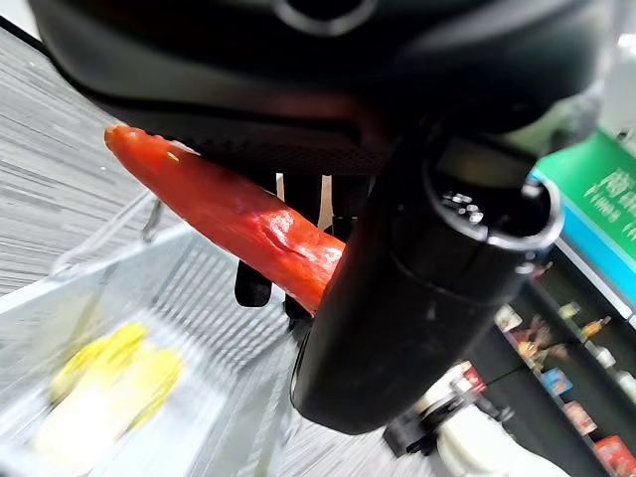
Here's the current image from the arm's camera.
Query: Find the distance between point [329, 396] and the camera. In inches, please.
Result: Roughly 3.3 in
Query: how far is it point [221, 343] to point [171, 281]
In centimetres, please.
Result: Roughly 14.1 cm
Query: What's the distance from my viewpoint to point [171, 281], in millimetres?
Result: Roughly 461 mm
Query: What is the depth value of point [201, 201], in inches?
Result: Roughly 4.6 in
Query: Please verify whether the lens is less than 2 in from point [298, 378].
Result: No
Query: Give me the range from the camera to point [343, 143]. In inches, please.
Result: Roughly 2.4 in
